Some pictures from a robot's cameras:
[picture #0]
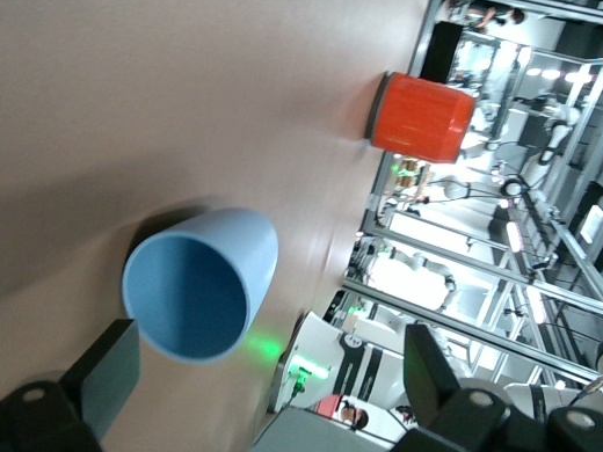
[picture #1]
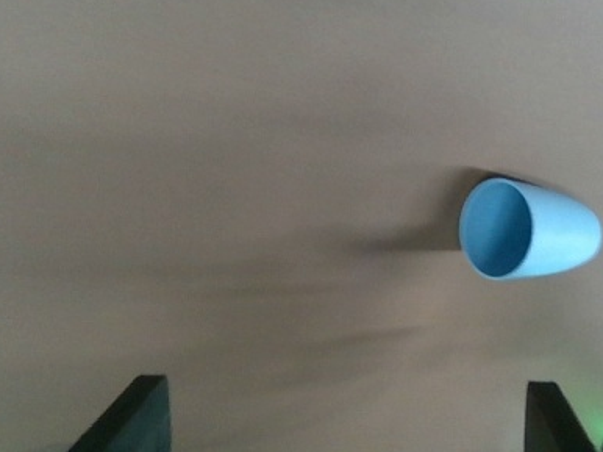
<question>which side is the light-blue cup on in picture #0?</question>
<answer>Left</answer>
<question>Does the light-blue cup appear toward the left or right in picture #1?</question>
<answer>Right</answer>
